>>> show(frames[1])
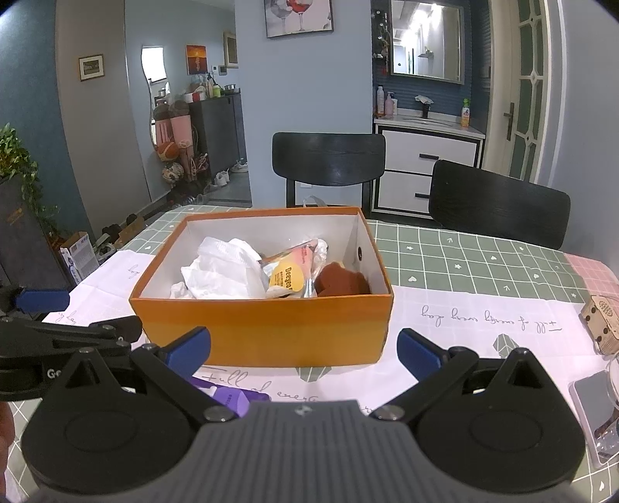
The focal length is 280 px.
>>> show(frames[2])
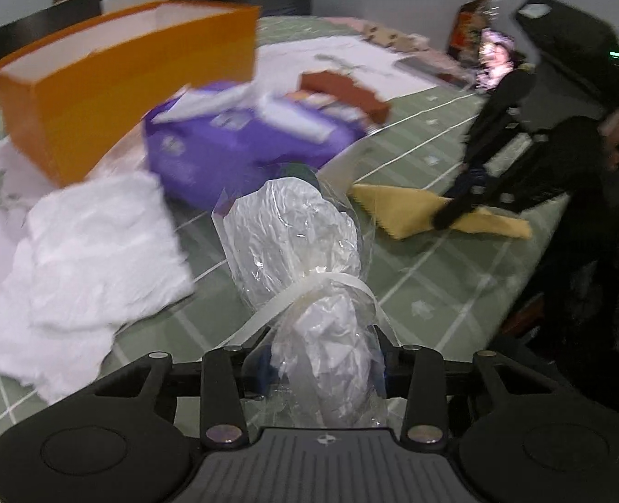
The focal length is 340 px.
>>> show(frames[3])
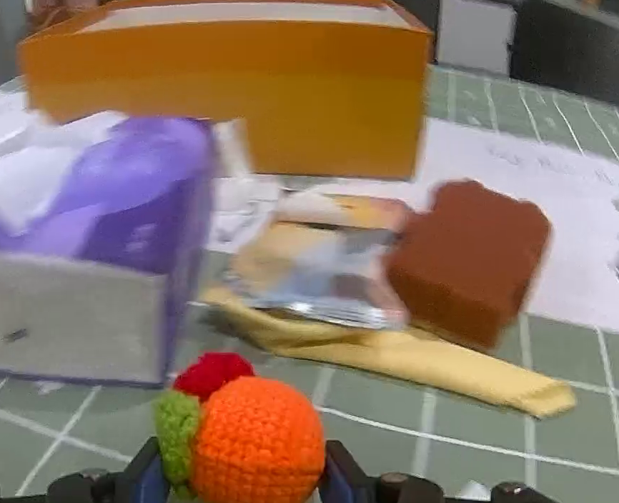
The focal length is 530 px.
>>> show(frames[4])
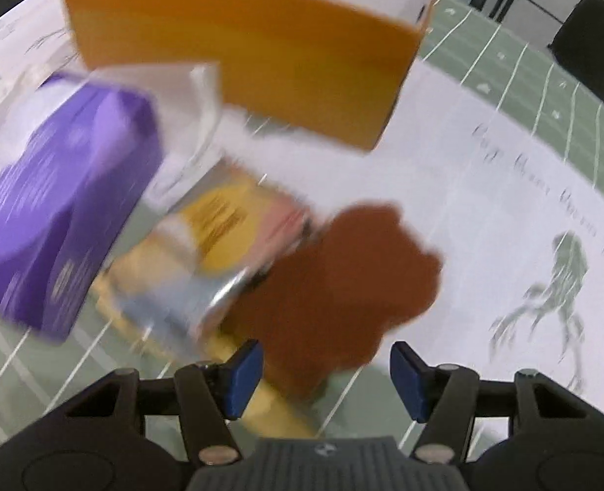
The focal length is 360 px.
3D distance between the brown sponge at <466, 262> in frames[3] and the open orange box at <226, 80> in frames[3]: 8.1 inches.
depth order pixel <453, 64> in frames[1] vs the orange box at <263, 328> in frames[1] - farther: Pixel <453, 64> in frames[1].
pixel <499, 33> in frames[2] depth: 20.7 inches.
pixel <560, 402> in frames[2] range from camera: 2.3 inches.
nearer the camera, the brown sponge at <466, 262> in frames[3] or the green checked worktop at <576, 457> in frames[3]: The green checked worktop.
